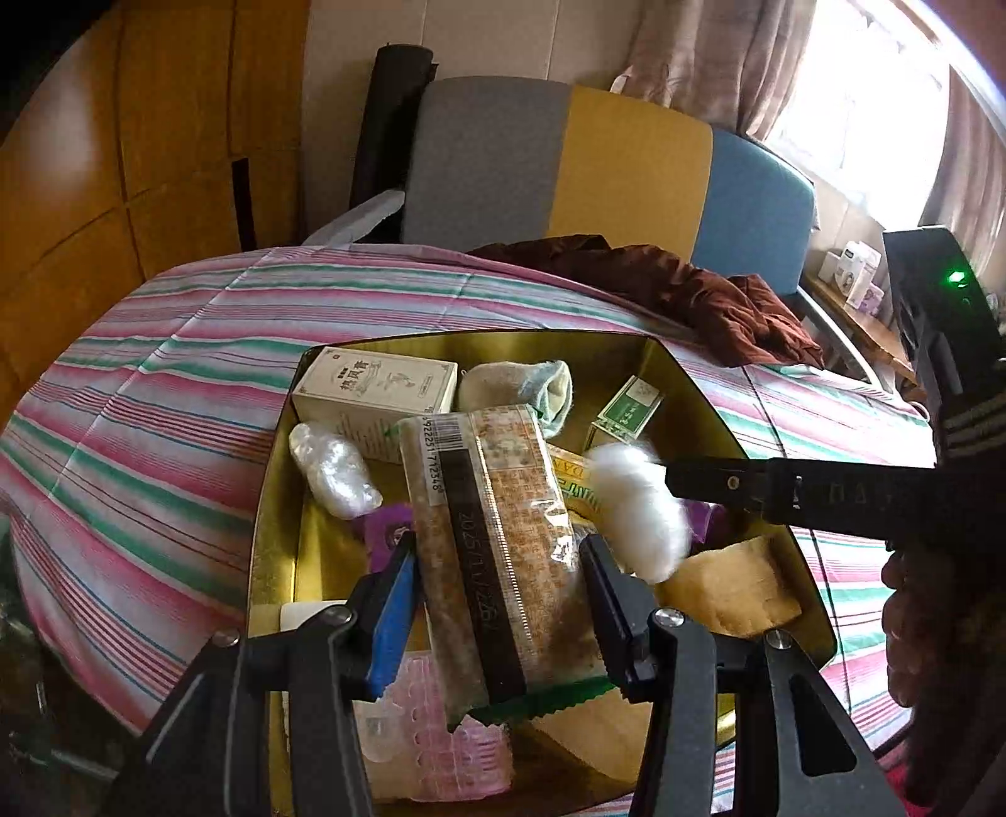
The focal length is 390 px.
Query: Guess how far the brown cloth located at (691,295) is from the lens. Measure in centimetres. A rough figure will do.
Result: Estimated at 39 centimetres.
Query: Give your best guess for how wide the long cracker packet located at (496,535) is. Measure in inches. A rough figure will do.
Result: About 2 inches.
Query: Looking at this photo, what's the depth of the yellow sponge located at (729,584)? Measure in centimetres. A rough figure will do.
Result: Somewhere near 17 centimetres.
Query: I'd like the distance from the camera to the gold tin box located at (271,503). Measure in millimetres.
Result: Its depth is about 169 millimetres.
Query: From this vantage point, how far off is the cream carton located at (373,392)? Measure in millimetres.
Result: I'd estimate 219 millimetres.
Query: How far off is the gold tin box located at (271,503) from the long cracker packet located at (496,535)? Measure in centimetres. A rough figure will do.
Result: Approximately 13 centimetres.
